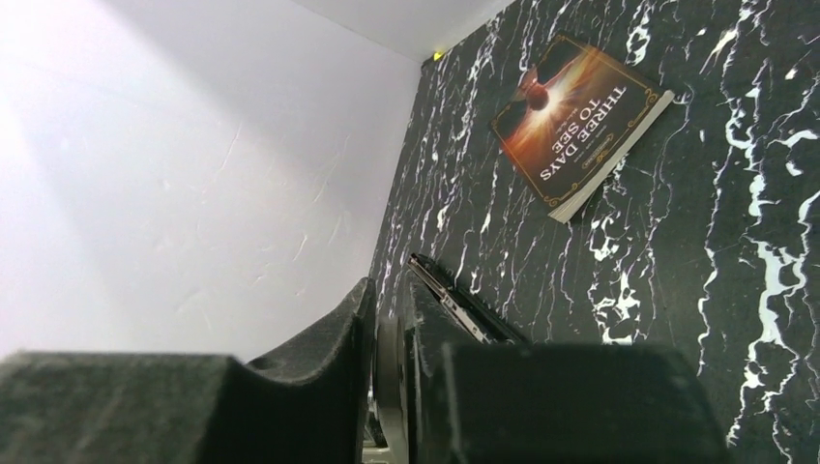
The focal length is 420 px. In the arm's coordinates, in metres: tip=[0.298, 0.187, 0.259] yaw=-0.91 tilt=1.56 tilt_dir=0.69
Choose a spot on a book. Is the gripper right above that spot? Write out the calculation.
Book: at (585, 105)
Where the gripper would land: (765, 385)
Gap right in the picture ≈ -0.018 m
Gap up in the picture ≈ 0.286 m
Picture right, in the arm's axes = (cos(yaw), sin(yaw)) = (cos(-0.91), sin(-0.91)) = (0.614, -0.790)
Picture up, in the arm's axes = (-sin(yaw), cos(yaw)) = (0.790, 0.614)
Move = gap right · picture right + gap up · picture up = -0.018 · (0.614, -0.790) + 0.286 · (0.790, 0.614) = (0.215, 0.190) m
New position = tip + move = (0.298, 0.187) + (0.215, 0.190) = (0.513, 0.377) m
Distance to move = √(0.215² + 0.190²) = 0.287 m
Lined up (within 0.02 m)? 0.287 ≥ 0.02, so no
